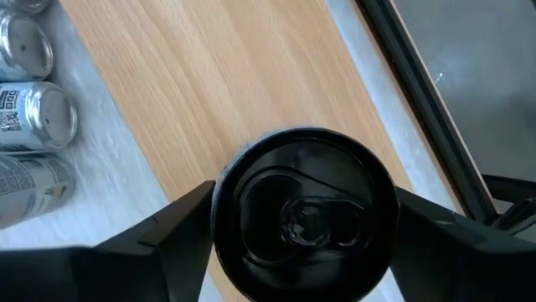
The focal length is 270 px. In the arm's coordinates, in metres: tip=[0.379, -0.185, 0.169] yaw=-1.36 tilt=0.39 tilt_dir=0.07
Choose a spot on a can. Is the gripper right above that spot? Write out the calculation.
Can: pixel (36, 174)
Spot straight below the gripper: (293, 196)
Gap right in the picture ≈ -0.190 m
Gap up in the picture ≈ 0.001 m
Picture right, in the arm's axes = (cos(yaw), sin(yaw)) = (cos(-1.36), sin(-1.36)) = (0.209, -0.978)
Picture up, in the arm's axes = (-sin(yaw), cos(yaw)) = (0.978, 0.209)
Move = gap right × picture right + gap up × picture up = -0.190 × (0.209, -0.978) + 0.001 × (0.978, 0.209) = (-0.039, 0.186) m
New position = tip + move = (0.379, -0.185) + (-0.039, 0.186) = (0.340, 0.001) m
Distance to move = √((-0.039)² + 0.186²) = 0.190 m
Lined up (within 0.02 m)? 0.190 ≥ 0.02, so no
